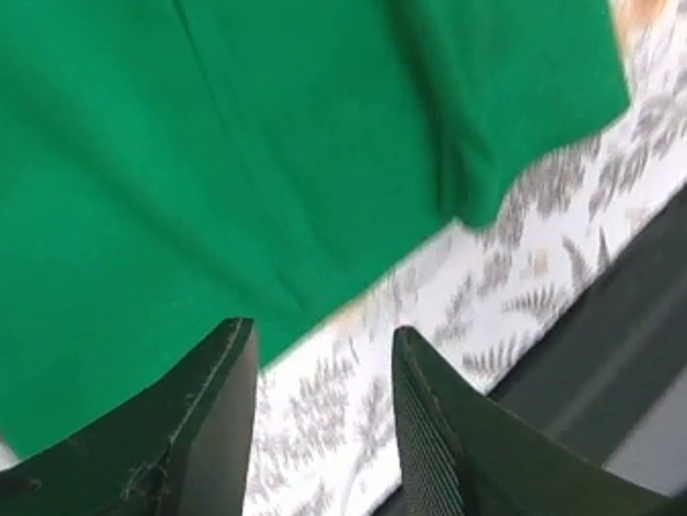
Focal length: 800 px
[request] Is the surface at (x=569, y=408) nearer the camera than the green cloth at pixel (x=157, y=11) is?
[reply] no
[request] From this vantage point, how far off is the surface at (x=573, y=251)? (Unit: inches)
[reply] Roughly 14.7 in.
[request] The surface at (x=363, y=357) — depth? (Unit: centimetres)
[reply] The surface at (x=363, y=357) sits about 30.6 cm away.
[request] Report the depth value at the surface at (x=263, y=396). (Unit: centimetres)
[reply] The depth is 28.1 cm.
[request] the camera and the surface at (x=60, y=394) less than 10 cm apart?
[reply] no
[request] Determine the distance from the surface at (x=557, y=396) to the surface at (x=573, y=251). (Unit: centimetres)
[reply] That's roughly 8.2 cm.
